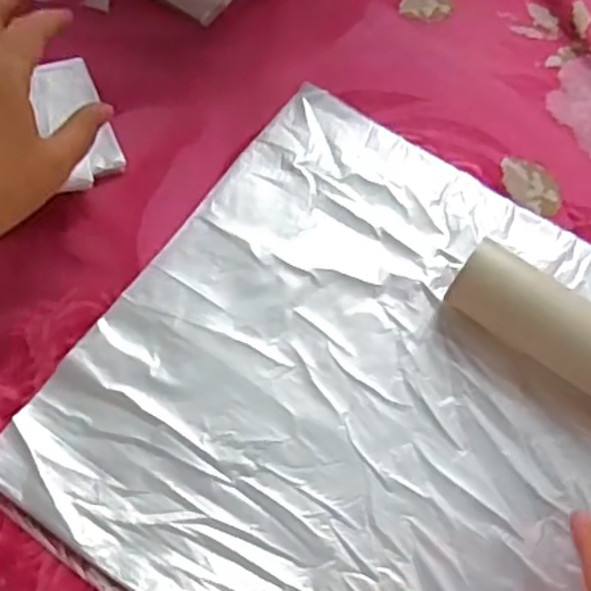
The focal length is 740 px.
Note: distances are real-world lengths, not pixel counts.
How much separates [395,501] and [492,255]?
132 millimetres

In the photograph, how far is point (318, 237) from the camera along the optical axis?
421 millimetres

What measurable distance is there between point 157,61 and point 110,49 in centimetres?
3.0

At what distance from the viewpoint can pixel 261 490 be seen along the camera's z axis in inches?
14.28

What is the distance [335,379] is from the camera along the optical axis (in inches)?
15.23

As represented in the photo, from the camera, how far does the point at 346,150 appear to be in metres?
0.445

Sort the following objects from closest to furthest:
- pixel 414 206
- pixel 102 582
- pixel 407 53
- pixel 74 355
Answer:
pixel 102 582 → pixel 74 355 → pixel 414 206 → pixel 407 53

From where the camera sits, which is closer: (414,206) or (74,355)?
(74,355)

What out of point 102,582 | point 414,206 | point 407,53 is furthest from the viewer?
point 407,53

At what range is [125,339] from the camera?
15.38 inches

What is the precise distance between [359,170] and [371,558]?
0.218m

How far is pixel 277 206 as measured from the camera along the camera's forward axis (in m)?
0.428

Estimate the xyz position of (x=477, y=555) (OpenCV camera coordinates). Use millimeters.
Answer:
(87, 126, 354)

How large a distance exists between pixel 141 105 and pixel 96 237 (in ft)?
0.305

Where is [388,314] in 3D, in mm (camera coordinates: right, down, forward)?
(50, 11, 403)

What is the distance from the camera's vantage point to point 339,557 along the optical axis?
1.150ft

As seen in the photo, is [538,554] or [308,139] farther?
[308,139]

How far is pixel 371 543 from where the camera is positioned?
1.163 feet

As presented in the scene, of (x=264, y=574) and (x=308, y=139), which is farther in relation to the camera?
(x=308, y=139)

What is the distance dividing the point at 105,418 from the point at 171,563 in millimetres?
81

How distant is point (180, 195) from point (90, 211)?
0.052m

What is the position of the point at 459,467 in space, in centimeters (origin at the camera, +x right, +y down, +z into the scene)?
(8.2, 8.7, 37.2)

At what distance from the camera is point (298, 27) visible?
1.585ft
